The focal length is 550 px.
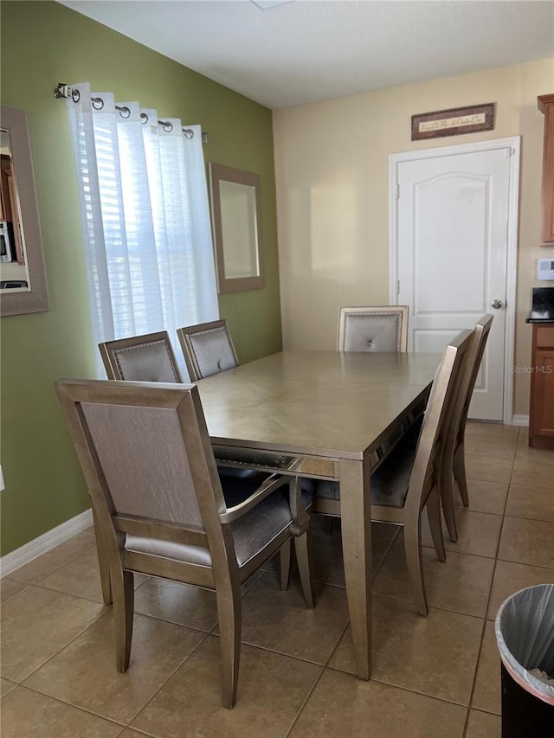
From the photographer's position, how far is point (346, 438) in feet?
5.46

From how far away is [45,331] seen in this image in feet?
8.41

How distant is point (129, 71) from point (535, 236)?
2.85 metres

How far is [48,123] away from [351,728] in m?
2.68

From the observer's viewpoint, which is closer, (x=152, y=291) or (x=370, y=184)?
(x=152, y=291)

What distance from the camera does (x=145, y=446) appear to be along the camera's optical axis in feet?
4.74

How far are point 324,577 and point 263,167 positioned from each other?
3.34m

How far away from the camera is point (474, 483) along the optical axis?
3090 millimetres

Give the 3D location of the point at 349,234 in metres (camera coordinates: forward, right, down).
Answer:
(4.45, 0.59, -1.09)

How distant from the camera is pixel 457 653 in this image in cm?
176

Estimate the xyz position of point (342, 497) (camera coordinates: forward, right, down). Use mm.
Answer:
(1586, 189, 373)

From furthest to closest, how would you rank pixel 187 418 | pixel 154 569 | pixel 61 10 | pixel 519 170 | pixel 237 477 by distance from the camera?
pixel 519 170, pixel 61 10, pixel 237 477, pixel 154 569, pixel 187 418

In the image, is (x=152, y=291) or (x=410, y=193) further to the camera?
(x=410, y=193)

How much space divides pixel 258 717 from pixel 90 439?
0.92 m

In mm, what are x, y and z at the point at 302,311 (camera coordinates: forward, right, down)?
(4750, 221, -503)

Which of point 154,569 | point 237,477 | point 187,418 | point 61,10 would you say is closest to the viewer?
point 187,418

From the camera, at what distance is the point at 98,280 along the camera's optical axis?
2725mm

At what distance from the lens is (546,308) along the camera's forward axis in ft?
12.5

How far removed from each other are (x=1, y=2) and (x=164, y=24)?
83 centimetres

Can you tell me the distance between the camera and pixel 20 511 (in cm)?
248

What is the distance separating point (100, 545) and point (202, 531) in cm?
73

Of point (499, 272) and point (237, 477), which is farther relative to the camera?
point (499, 272)

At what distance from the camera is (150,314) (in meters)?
3.06
